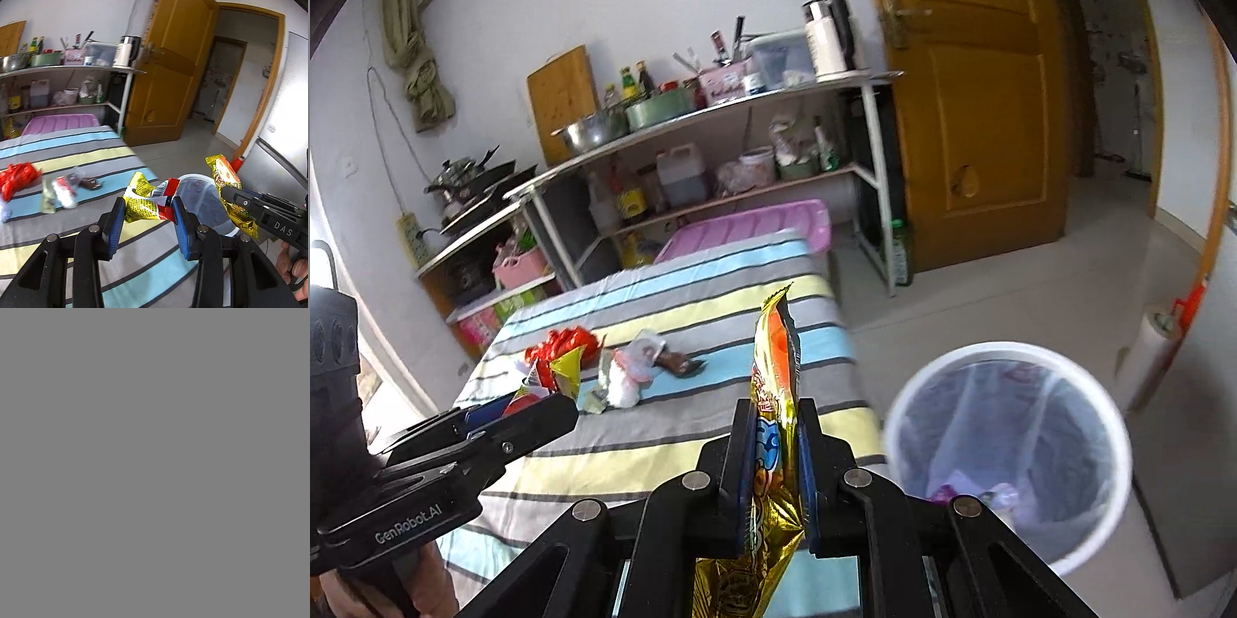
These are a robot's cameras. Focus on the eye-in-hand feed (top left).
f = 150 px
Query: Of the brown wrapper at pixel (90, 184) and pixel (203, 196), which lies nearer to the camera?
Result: The brown wrapper at pixel (90, 184).
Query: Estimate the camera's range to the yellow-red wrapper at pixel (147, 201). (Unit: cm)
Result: 11.4 centimeters.
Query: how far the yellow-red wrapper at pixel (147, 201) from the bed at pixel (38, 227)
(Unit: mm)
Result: 202 millimeters.
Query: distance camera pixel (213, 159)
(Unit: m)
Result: 0.186 meters.
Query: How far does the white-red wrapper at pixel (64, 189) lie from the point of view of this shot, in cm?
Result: 21.4 centimeters.
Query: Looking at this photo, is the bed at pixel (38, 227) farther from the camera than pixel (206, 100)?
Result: No.
